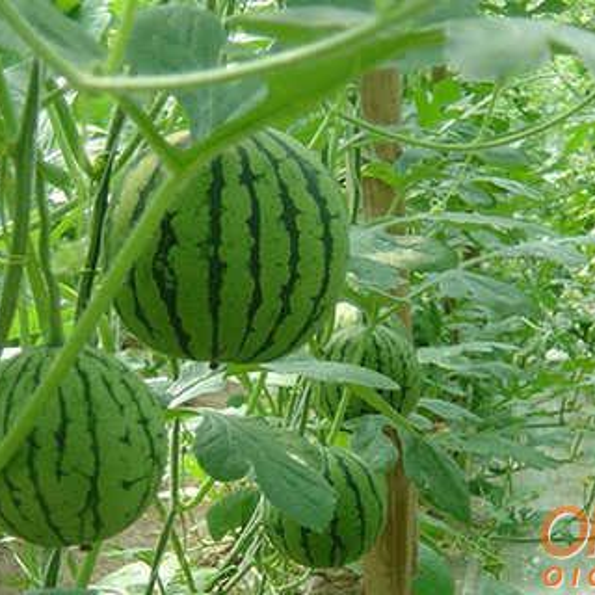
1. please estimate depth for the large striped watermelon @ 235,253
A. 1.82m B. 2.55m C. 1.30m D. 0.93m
C.
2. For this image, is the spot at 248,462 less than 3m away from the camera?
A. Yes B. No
A.
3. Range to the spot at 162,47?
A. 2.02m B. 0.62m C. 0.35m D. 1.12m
D.
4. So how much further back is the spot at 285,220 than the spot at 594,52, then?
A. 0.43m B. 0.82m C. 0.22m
A.
